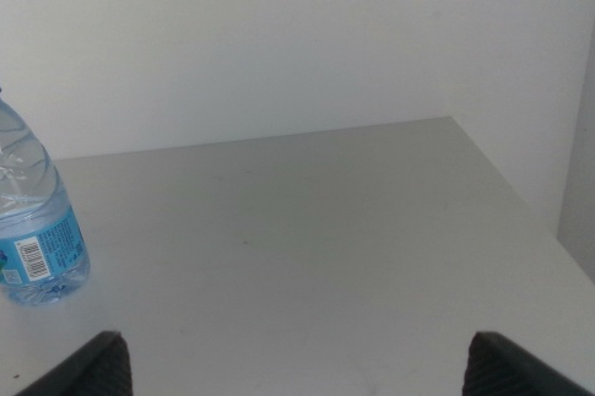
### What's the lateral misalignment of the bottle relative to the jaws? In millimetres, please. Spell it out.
left by one hundred seventy-two millimetres

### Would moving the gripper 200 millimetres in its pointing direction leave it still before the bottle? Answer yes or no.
yes

